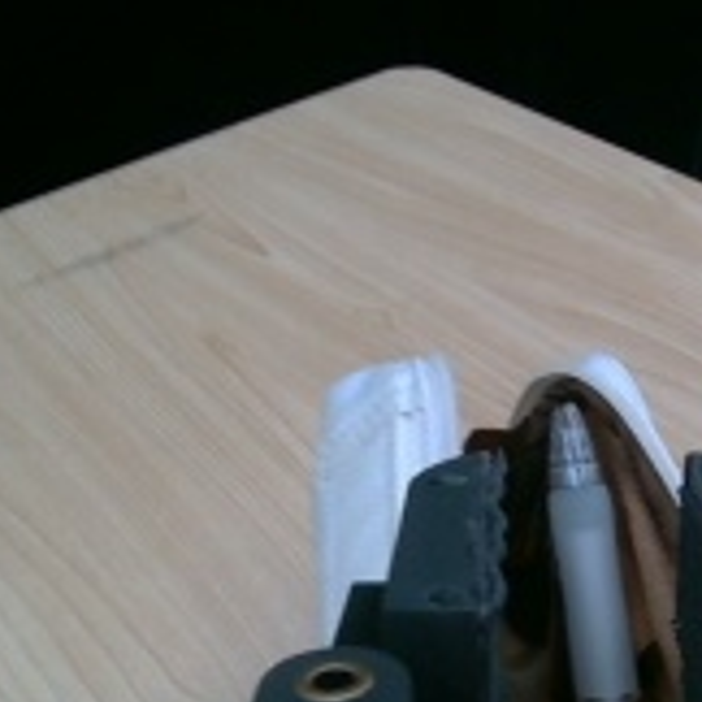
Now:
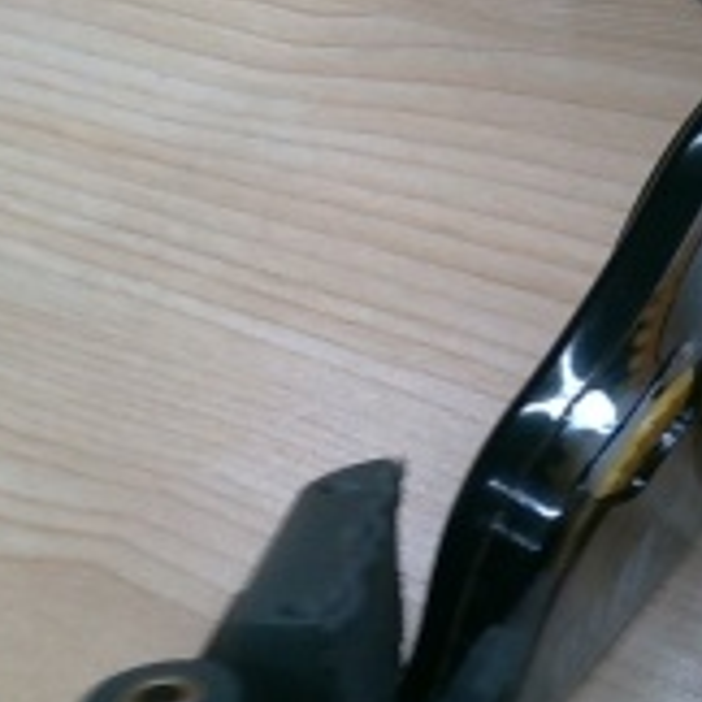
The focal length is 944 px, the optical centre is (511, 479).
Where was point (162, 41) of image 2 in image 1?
[77, 667]
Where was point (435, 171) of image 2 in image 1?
out of view
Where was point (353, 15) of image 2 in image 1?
[198, 698]
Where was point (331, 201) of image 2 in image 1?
out of view
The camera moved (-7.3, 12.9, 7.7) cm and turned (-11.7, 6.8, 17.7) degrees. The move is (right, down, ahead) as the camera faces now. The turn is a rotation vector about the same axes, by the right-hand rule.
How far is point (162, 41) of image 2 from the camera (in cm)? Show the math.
In image 1: (77, 667)
Lens distortion: small
With the camera's turn undone = (77, 667) rotated by (11.7, -6.8, -17.7) degrees = (4, 623)
Disparity in y = 623 - 41 = 582 px
Pixels from centre = 623 - 479 = 144 px
Depth = (focal length * move down - pixels from centre * move ahead) / disparity = (944 * 12.9 - 144 * 7.7) / 582 = (12177.6 - 1108.8) / 582 = 11068.8 / 582 = 19.0 cm
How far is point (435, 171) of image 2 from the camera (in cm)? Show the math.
In image 1: out of view, so can't triangulate
Depth: about 15.8 cm
